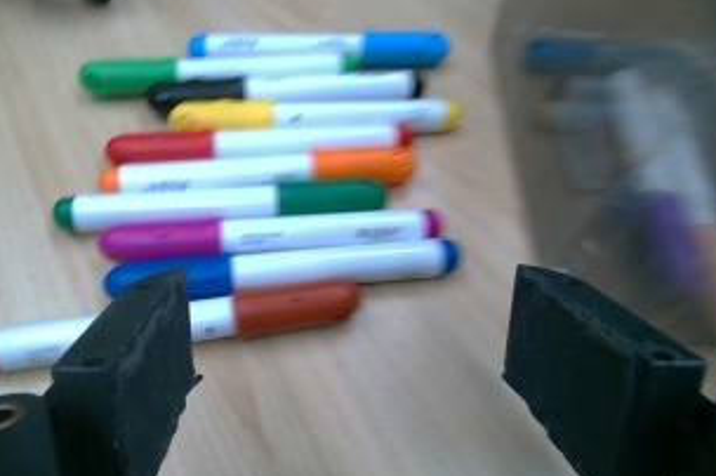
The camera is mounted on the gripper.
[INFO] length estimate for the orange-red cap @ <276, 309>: 44 mm
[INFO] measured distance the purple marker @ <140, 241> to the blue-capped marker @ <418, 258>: 106 mm
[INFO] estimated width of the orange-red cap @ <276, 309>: 15 mm
